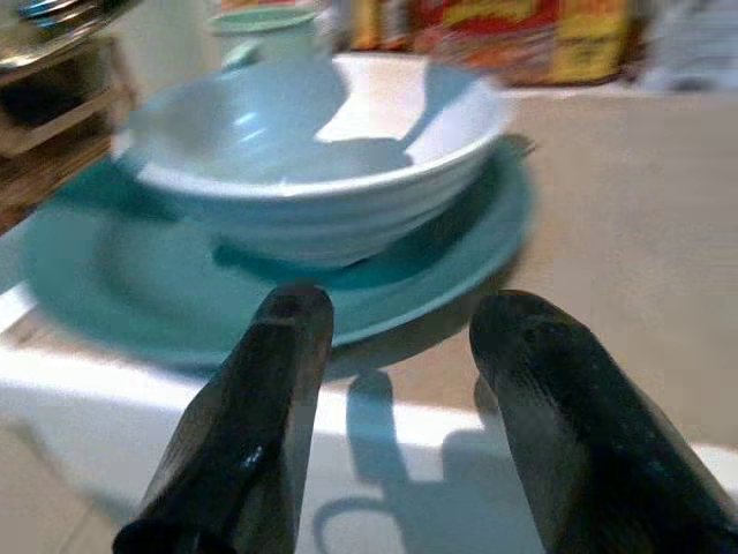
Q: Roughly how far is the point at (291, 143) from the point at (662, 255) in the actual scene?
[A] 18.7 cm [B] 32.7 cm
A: [A] 18.7 cm
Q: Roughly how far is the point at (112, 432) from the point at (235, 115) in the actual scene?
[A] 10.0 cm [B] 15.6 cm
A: [B] 15.6 cm
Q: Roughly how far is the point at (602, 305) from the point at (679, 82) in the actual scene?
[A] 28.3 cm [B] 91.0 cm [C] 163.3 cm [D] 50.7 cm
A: [A] 28.3 cm
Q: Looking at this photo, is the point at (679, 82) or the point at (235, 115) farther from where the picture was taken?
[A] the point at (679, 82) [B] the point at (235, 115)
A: [A] the point at (679, 82)
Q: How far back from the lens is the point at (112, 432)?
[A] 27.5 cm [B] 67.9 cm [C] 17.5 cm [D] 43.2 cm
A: [C] 17.5 cm
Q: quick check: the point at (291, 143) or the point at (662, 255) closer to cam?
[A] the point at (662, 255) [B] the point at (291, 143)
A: [A] the point at (662, 255)
